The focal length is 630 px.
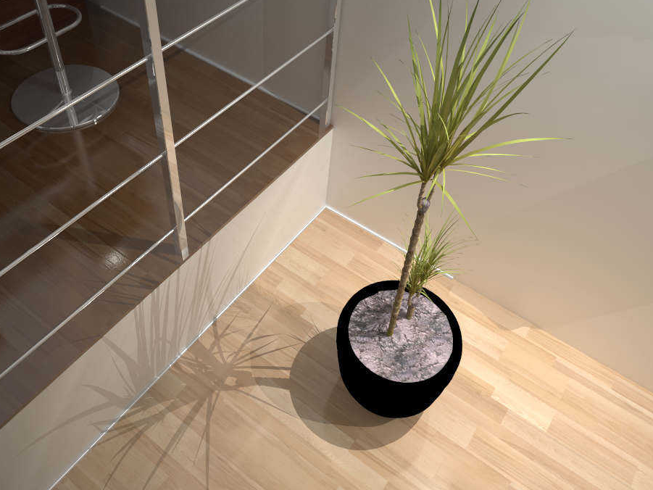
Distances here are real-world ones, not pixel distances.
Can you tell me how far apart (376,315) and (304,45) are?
37.7 inches

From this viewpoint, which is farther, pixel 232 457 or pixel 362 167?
pixel 362 167

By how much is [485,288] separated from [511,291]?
11 cm

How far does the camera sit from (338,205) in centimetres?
265

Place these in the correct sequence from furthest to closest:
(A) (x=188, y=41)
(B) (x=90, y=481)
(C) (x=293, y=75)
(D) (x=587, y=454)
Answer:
(A) (x=188, y=41) → (C) (x=293, y=75) → (D) (x=587, y=454) → (B) (x=90, y=481)

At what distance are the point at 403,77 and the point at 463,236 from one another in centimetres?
65

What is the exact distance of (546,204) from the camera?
201cm

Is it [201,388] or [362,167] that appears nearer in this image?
[201,388]

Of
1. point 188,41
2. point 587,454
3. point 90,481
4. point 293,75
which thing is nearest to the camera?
point 90,481

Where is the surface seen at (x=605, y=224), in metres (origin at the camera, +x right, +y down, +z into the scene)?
(0.84, -0.06, 1.92)

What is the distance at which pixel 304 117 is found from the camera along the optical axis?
218cm

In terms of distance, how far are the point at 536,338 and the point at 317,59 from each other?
4.20 feet

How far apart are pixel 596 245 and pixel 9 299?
1.74 meters

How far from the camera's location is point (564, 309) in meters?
2.26

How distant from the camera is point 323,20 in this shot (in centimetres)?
204

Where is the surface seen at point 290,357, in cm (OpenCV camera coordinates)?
(-12, 38, 226)

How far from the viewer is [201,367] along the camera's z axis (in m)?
2.21

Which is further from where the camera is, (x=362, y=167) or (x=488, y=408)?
(x=362, y=167)

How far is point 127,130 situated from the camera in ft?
7.39

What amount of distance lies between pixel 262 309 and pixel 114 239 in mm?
638

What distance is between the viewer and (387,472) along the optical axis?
2.05m

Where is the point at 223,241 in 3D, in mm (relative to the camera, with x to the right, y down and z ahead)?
(-335, -14, 2077)

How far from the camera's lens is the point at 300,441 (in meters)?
2.09
